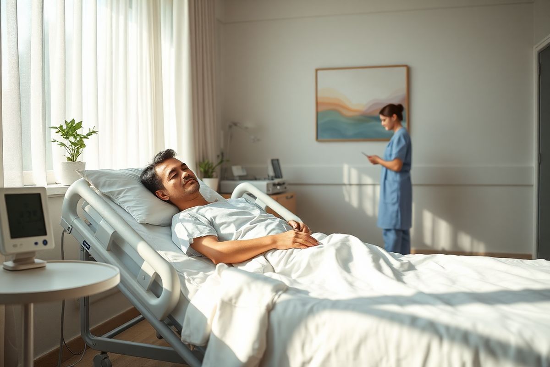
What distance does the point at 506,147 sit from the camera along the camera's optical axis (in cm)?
441

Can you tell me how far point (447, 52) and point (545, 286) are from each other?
11.3 ft

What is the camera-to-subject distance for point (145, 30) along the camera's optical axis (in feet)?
10.6

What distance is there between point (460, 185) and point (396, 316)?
354cm

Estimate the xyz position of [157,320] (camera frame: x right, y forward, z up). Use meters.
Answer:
(-0.42, 1.67, -0.48)

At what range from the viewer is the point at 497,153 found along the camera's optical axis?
14.5 ft

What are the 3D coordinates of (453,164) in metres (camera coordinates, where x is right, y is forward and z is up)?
(1.71, 4.50, 0.18)

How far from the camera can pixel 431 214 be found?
4.55 meters

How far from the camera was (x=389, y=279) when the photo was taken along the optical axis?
1.60 m

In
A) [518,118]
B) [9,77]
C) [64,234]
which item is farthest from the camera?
[518,118]

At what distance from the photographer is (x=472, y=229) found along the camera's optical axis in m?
4.49

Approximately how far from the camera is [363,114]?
4613mm

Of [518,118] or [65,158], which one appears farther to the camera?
[518,118]

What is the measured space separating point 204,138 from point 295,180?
1.15 metres

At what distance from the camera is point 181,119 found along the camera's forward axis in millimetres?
3732

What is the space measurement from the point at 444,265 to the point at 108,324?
190 centimetres

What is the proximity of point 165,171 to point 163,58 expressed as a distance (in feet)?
5.49

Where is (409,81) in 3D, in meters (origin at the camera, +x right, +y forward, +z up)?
(1.29, 4.53, 0.98)

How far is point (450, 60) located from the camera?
4473mm

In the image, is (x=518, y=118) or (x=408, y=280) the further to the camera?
(x=518, y=118)

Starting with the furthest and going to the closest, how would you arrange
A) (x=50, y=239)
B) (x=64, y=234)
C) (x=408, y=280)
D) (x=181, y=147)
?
(x=181, y=147) > (x=64, y=234) > (x=408, y=280) > (x=50, y=239)

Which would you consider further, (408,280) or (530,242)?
(530,242)

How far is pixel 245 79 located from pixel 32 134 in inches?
115
